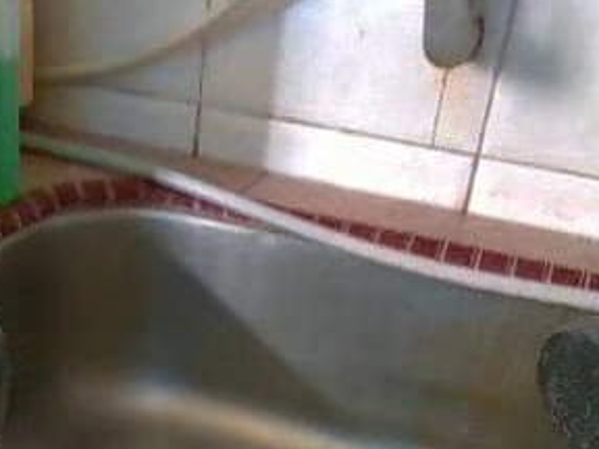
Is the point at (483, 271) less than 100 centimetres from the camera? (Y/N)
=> Y
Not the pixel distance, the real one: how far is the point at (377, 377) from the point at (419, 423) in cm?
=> My estimate is 3.7 centimetres.
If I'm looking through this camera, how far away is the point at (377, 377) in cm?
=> It's about 50.5 centimetres away.
